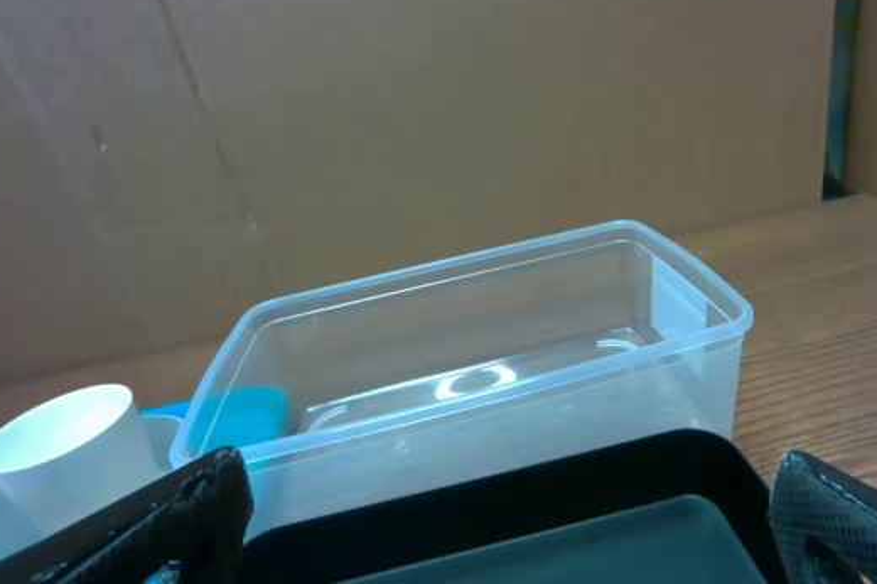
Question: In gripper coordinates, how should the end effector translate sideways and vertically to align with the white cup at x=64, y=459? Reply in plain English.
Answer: The gripper should go 23.9 cm to the left and 13.9 cm down.

